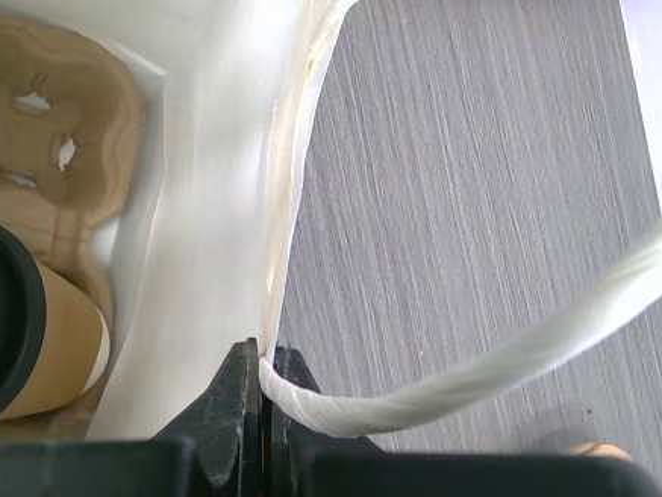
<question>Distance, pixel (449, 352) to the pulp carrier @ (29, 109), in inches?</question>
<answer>around 12.6 in</answer>
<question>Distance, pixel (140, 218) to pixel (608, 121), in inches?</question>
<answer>around 16.1 in</answer>
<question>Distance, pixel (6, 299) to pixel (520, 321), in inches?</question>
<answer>around 14.7 in</answer>
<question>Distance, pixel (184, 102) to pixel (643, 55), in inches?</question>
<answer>around 16.6 in</answer>
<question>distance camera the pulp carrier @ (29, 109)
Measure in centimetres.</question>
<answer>around 31.8 cm</answer>
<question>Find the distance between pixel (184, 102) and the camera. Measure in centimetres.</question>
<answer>around 32.1 cm</answer>
